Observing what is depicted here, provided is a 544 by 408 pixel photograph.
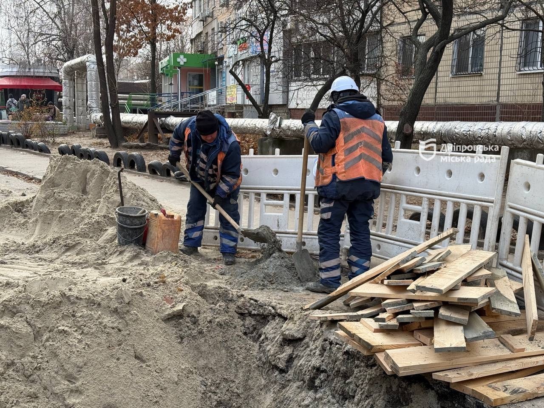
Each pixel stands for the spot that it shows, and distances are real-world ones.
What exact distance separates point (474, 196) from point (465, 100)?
11.9m

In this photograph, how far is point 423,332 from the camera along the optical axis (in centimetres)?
327

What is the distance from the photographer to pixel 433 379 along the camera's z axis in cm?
320

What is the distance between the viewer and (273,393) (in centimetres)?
402

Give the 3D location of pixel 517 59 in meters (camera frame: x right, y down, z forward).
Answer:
(6.67, -3.94, 14.30)

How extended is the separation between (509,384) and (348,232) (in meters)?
2.76

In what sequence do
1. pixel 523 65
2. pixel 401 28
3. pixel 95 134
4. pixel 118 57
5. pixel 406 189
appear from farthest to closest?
pixel 118 57
pixel 95 134
pixel 401 28
pixel 523 65
pixel 406 189

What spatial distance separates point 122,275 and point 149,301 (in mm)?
611

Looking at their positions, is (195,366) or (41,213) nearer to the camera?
(195,366)

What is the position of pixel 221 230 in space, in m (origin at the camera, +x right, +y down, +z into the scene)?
(-0.56, 0.30, 5.86)

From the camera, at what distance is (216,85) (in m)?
39.4

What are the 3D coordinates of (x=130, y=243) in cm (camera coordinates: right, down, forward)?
(-152, 43, 564)

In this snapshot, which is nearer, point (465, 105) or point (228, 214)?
point (228, 214)

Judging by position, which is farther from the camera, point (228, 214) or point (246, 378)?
point (228, 214)

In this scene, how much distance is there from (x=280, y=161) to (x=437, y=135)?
5750 mm

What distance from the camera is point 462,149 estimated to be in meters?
10.6

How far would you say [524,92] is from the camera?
1397 cm

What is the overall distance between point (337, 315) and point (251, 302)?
1035 mm

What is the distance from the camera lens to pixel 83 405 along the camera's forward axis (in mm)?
3750

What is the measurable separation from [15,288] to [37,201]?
115 inches

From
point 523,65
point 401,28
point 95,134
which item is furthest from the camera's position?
point 95,134

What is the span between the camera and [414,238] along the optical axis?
5164 millimetres

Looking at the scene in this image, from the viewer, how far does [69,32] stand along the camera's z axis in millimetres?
35062
